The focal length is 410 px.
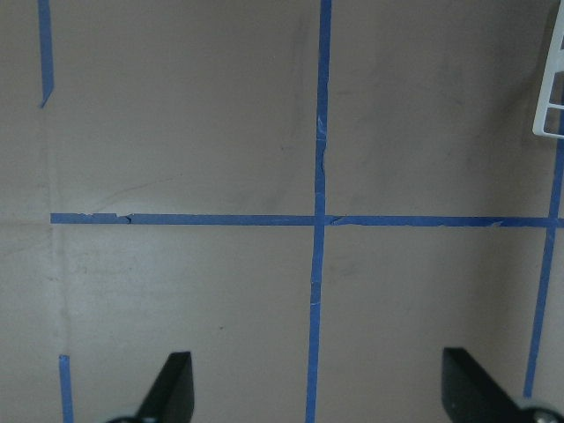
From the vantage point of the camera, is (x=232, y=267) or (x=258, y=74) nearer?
(x=258, y=74)

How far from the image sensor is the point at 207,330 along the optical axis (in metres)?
0.41

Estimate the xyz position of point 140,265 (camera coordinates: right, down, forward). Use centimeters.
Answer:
(-13.7, 5.2, 39.2)

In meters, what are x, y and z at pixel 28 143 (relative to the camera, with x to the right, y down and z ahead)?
(-0.228, -0.061, 0.366)

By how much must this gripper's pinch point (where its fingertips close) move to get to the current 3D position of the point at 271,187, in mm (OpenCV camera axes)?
(-23, -81, 228)

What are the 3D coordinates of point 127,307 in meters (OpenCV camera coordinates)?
(-0.152, 0.093, 0.398)

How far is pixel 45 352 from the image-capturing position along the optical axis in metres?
0.40

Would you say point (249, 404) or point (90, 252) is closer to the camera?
point (90, 252)

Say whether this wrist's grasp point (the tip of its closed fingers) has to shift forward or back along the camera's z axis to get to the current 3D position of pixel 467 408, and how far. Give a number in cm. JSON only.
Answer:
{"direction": "back", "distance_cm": 3.6}

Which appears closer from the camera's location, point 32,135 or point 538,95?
point 32,135

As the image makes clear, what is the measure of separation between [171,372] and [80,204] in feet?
0.98

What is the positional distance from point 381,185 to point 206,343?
9.15 inches

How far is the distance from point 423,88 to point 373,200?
0.11 metres

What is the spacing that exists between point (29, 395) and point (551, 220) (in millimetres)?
553

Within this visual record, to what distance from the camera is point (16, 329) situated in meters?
0.39

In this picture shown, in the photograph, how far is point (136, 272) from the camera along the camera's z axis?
0.39 metres

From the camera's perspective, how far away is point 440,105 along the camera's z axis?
1.268ft

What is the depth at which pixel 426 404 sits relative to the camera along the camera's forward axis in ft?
1.44

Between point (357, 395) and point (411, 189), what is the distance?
0.22 m

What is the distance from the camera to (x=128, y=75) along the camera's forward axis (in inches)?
14.26

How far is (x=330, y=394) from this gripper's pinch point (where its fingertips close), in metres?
0.30

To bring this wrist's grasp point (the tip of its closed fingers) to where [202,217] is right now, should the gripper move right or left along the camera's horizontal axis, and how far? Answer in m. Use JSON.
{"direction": "left", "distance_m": 0.089}

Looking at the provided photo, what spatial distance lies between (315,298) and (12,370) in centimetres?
30.6

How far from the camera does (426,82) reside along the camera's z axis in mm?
382

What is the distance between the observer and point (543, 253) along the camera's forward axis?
41.9cm
